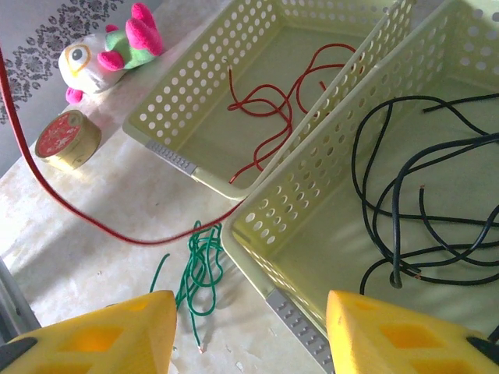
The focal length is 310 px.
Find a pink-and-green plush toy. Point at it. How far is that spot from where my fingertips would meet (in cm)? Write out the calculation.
Where the fingertips would meet: at (251, 306), depth ≈ 9.3 cm
Pink-and-green plush toy: at (94, 62), depth ≈ 51.0 cm
Forward = object depth − fingertip depth = 51.0 − 9.3 = 41.7 cm
Right of the fingertips ≈ -26.1 cm
Down from the fingertips ≈ -24.9 cm
Straight-line distance = √(forward² + right² + down²) = √(41.7² + (-26.1)² + (-24.9)²) = 55.1 cm
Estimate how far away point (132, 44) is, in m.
0.501
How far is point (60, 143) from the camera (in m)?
0.470
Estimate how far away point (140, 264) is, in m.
0.349
